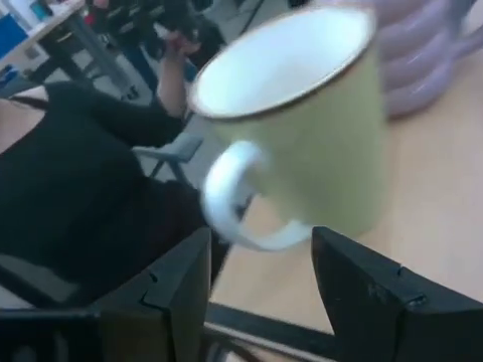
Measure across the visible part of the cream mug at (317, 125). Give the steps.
Real span ~ 8.8 cm
Edge pixels: (219, 135), (385, 119)
Span in the image = sqrt((385 - 219)**2 + (135 - 119)**2) = 167 px
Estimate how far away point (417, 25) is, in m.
0.212
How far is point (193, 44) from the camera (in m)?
0.612
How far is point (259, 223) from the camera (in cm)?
25.1
